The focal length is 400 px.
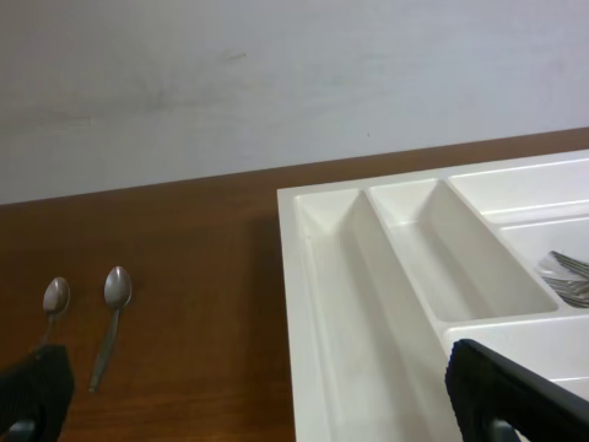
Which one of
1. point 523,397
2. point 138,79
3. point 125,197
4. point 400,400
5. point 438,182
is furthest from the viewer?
point 125,197

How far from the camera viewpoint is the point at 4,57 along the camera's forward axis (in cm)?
52.2

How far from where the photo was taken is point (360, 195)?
429 mm

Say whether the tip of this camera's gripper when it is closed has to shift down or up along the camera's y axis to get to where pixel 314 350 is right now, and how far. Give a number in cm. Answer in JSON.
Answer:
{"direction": "down", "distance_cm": 5.2}

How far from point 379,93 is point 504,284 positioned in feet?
1.178

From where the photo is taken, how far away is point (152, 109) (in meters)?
0.571

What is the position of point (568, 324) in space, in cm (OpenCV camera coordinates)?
(16.5, 6.3, 25.3)

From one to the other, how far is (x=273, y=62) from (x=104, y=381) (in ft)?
1.466

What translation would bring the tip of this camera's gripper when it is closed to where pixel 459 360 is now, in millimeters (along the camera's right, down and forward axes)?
(46, -2, -1)

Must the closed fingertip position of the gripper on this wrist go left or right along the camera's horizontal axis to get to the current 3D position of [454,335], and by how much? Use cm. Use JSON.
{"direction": "right", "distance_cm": 10.7}

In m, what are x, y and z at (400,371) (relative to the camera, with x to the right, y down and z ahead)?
(0.076, 0.108, 0.293)

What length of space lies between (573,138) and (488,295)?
0.401 m

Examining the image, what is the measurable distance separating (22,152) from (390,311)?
590 mm

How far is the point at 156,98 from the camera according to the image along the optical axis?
56.5 centimetres

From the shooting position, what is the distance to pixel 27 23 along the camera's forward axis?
506 mm

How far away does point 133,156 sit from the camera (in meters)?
0.603

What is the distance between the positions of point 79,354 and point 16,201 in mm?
431

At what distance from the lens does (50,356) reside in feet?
0.273

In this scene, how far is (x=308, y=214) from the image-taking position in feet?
1.429

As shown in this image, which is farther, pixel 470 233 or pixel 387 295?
pixel 470 233

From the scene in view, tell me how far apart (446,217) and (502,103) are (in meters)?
0.297

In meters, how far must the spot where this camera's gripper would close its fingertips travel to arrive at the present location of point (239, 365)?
0.230

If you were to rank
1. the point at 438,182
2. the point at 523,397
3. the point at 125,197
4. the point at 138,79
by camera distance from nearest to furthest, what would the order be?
the point at 523,397
the point at 438,182
the point at 138,79
the point at 125,197

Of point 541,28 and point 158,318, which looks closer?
point 158,318

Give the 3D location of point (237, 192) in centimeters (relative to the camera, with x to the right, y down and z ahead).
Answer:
(-8.3, -4.2, 57.0)

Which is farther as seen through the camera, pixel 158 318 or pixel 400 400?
pixel 158 318

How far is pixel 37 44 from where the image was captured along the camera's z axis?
51.8 centimetres
